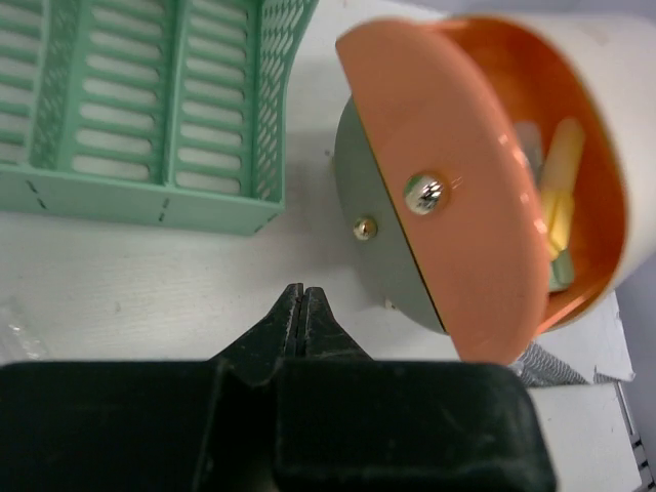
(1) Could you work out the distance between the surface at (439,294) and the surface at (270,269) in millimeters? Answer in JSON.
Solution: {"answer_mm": 186}
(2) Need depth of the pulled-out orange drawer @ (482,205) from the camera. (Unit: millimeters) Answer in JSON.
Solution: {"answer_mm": 190}
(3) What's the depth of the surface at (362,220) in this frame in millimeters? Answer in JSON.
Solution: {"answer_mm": 365}
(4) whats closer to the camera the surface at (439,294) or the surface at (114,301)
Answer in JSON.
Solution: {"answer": "surface at (439,294)"}
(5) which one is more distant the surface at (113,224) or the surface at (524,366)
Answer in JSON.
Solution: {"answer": "surface at (524,366)"}
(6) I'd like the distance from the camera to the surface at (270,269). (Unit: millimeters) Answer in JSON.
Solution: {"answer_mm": 380}
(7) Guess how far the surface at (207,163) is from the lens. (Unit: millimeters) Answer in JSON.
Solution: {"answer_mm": 372}
